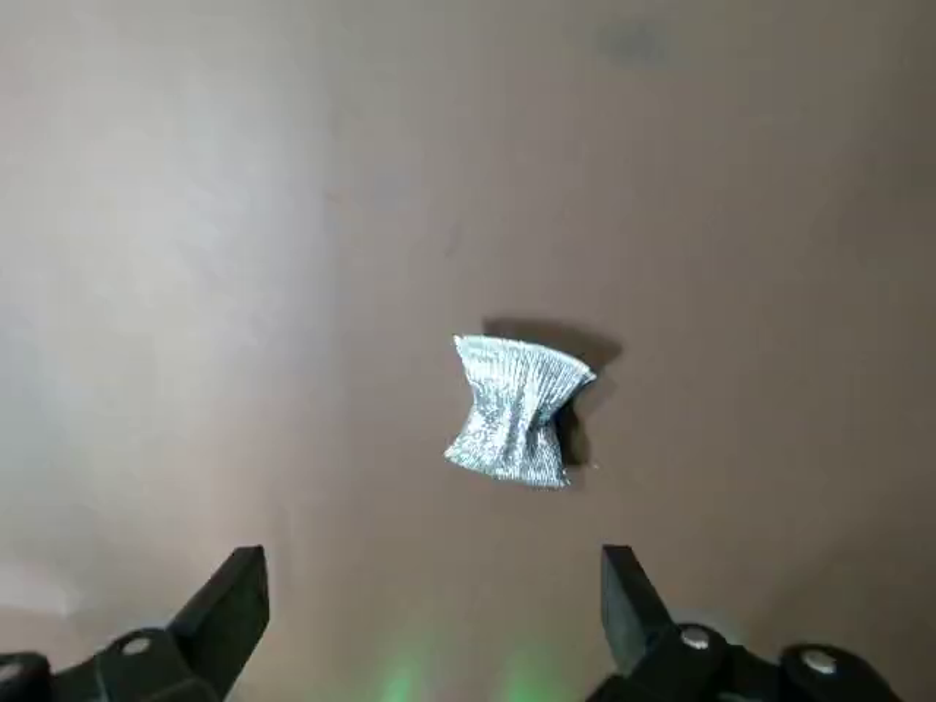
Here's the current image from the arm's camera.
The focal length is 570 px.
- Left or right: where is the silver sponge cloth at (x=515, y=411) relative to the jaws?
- right
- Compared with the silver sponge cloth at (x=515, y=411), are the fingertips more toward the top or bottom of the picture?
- bottom
